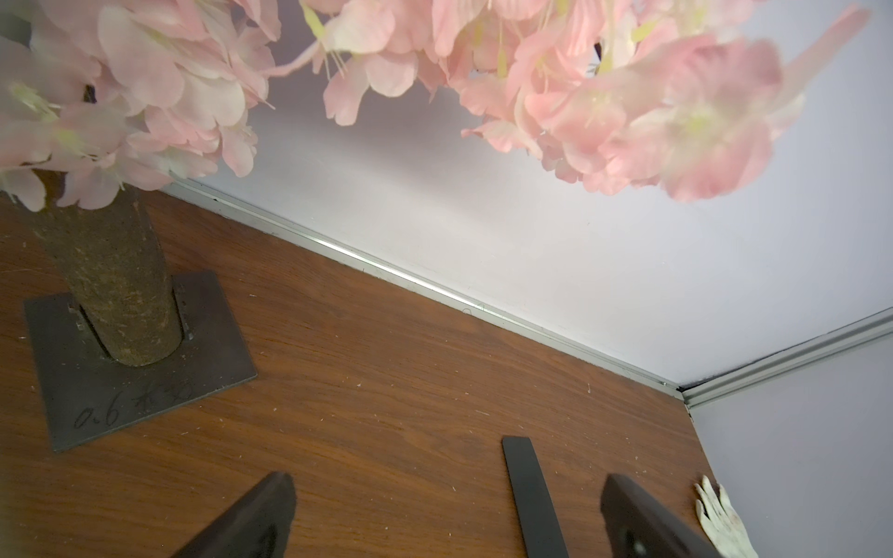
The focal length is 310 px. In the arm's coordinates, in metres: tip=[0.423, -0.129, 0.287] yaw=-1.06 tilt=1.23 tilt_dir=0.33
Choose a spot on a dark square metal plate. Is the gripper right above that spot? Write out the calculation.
Dark square metal plate: pixel (100, 396)
Spot straight below the gripper: (313, 545)
Gap right in the image ≈ -0.200 m
Gap up in the image ≈ 0.089 m
Image right, in the arm's axes = (cos(yaw), sin(yaw)) = (cos(-1.06), sin(-1.06)) = (0.489, -0.872)
Image up, in the arm's axes = (-sin(yaw), cos(yaw)) = (0.872, 0.489)
Move = gap right · image right + gap up · image up = -0.200 · (0.489, -0.872) + 0.089 · (0.872, 0.489) = (-0.020, 0.218) m
Goal = tip + move = (0.423, -0.129) + (-0.020, 0.218) = (0.403, 0.089) m
Distance to move = √((-0.020)² + 0.218²) = 0.219 m
Lined up (within 0.02 m)? 0.219 ≥ 0.02, so no
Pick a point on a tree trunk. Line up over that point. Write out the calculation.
Tree trunk: pixel (103, 249)
Spot straight below the gripper: (313, 545)
Gap right in the image ≈ -0.175 m
Gap up in the image ≈ 0.116 m
Image right, in the arm's axes = (cos(yaw), sin(yaw)) = (cos(-1.06), sin(-1.06)) = (0.489, -0.872)
Image up, in the arm's axes = (-sin(yaw), cos(yaw)) = (0.872, 0.489)
Move = gap right · image right + gap up · image up = -0.175 · (0.489, -0.872) + 0.116 · (0.872, 0.489) = (0.016, 0.209) m
Goal = tip + move = (0.423, -0.129) + (0.016, 0.209) = (0.439, 0.080) m
Distance to move = √(0.016² + 0.209²) = 0.210 m
Lined up before moving (within 0.02 m)? 0.210 ≥ 0.02, so no
